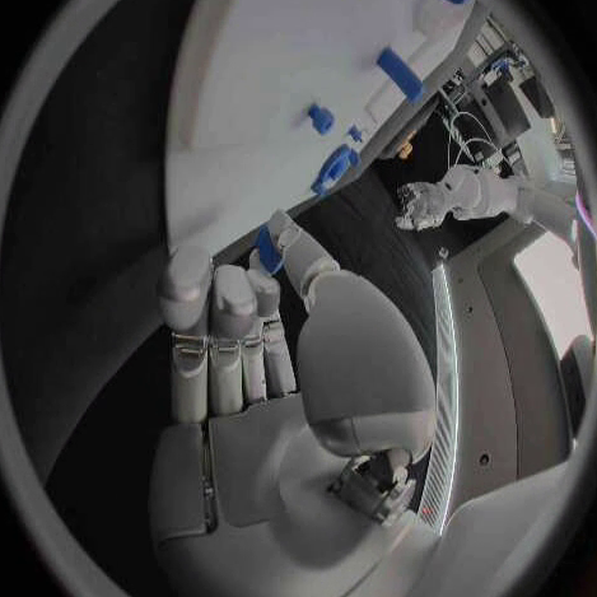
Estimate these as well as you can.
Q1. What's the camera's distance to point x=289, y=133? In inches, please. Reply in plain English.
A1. From the lens, point x=289, y=133 is about 3.6 in away.

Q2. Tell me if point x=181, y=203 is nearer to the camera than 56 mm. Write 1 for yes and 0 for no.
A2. 0

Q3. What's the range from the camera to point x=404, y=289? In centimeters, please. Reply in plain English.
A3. The depth of point x=404, y=289 is 140.1 cm.

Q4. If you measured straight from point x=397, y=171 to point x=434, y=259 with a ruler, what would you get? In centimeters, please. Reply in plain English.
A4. Measured in 3D, the distance from point x=397, y=171 to point x=434, y=259 is 132.7 cm.

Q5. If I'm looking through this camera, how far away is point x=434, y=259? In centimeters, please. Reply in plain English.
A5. The camera sees point x=434, y=259 at a depth of 234.3 cm.

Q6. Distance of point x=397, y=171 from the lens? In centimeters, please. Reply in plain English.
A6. In this image, the depth of point x=397, y=171 is roughly 206.8 cm.

